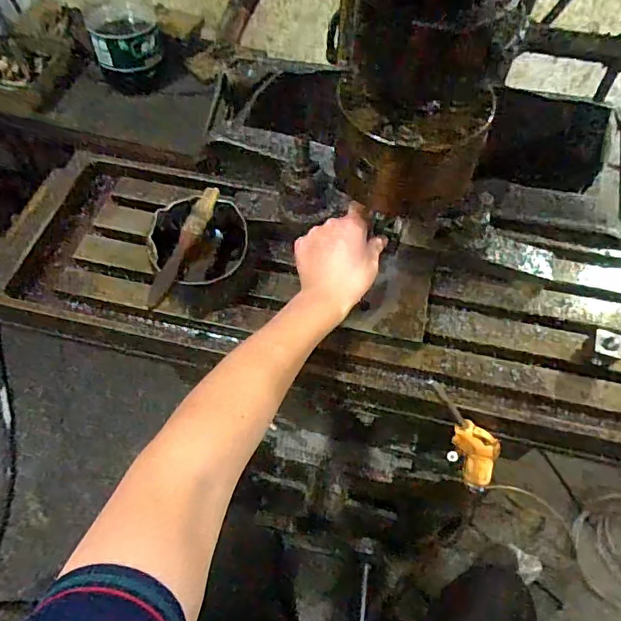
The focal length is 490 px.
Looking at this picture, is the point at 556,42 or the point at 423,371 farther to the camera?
the point at 423,371

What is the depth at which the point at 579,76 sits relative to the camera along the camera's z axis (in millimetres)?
1471

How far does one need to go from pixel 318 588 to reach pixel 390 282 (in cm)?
40.7

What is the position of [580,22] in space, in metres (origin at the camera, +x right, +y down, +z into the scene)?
(0.720, -0.759, 1.361)

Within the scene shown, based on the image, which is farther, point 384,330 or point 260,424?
point 384,330

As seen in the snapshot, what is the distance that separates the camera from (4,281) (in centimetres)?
54.8

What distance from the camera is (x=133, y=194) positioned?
635 millimetres

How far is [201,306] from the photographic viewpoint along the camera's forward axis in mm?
529

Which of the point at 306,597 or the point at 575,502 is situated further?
the point at 575,502

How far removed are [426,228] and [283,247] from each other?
0.521ft

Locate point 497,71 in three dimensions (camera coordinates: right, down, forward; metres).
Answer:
(0.126, -0.159, 0.342)

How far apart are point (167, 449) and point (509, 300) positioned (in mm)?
402

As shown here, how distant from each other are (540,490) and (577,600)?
0.850 feet

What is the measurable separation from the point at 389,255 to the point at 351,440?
9.36 inches

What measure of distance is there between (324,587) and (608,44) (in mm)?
628

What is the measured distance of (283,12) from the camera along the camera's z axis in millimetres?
1677

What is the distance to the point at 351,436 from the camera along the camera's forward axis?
61.5 cm

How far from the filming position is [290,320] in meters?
0.413

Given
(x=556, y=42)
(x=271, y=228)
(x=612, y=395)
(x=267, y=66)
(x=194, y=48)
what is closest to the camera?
(x=556, y=42)

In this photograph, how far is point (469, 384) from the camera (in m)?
0.499

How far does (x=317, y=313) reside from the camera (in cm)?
42.6

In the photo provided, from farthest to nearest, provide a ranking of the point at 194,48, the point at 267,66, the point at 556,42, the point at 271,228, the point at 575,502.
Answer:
the point at 194,48, the point at 575,502, the point at 267,66, the point at 271,228, the point at 556,42

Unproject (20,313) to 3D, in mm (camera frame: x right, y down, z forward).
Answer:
(-316, 5, 544)
